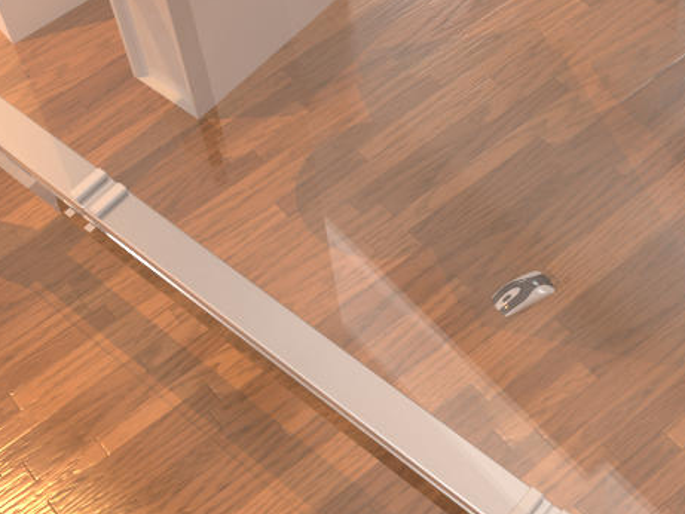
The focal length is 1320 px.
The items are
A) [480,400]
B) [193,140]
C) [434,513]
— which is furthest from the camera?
[434,513]

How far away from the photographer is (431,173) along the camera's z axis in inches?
64.0

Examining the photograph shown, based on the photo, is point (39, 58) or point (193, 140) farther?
point (39, 58)

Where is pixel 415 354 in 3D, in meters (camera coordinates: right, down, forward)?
(0.08, 0.11, 1.49)

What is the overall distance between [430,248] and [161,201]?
34 centimetres

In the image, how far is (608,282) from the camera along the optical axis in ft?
4.97

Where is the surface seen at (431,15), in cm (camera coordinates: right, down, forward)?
(12, -33, 178)

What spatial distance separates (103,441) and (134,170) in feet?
2.56

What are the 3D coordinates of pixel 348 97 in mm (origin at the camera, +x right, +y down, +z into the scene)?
(8, -208, 1706)

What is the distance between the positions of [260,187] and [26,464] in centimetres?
91

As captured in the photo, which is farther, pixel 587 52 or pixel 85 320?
pixel 85 320

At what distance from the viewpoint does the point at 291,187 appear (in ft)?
5.35

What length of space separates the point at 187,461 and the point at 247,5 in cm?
84

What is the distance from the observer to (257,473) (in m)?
2.25

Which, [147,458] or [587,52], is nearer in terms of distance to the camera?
[587,52]

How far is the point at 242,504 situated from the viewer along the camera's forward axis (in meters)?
2.22

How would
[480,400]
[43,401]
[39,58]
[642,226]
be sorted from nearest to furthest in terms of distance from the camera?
[480,400]
[642,226]
[39,58]
[43,401]

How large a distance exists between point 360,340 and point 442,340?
92 mm

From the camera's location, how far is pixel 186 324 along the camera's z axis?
242 centimetres

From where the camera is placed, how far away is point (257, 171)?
1651 mm

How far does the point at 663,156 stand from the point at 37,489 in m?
1.23

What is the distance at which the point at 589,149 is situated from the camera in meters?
1.62

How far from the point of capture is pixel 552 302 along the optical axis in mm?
1508
